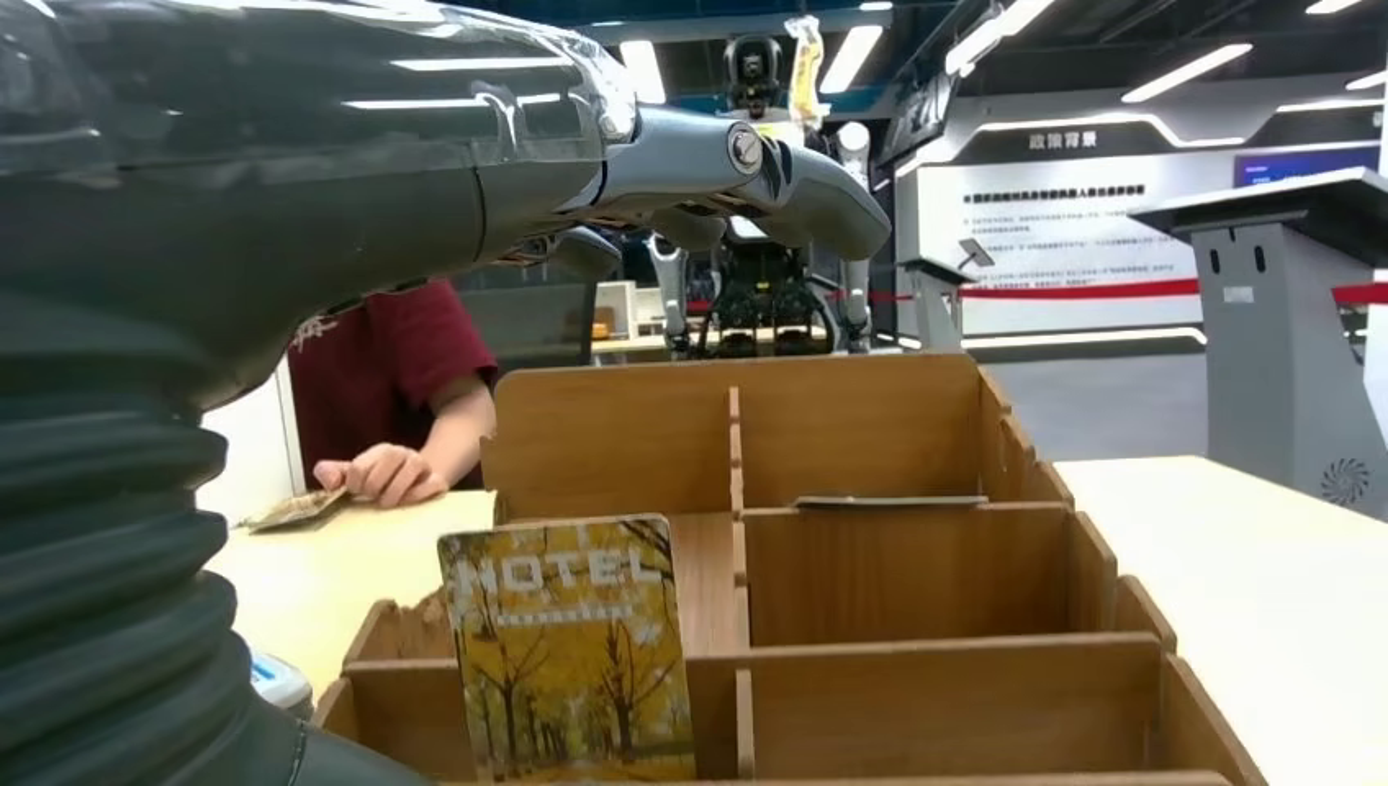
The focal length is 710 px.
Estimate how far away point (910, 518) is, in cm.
20.4
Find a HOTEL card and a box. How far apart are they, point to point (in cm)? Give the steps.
HOTEL card: pixel (563, 647), depth ≈ 16.5 cm
Box: pixel (917, 428), depth ≈ 27.4 cm
Offset across the image ≈ 12.6 cm
Depth offset = 27.4 − 16.5 = 10.9 cm
Distance = √(offset across the image² + depth offset²) = √(12.6² + 10.9²) = 16.7 cm
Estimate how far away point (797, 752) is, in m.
0.167
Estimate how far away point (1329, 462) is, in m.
1.145
